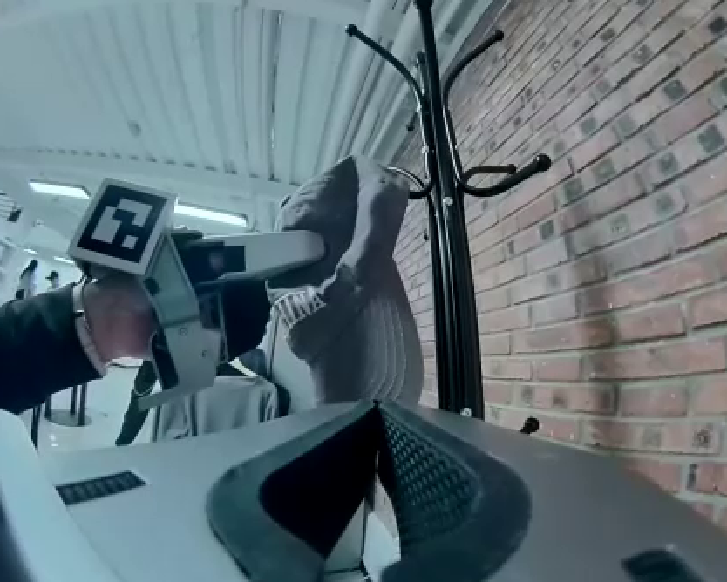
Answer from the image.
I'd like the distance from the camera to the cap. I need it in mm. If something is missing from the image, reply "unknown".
201

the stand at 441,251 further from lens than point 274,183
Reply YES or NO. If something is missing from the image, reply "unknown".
NO

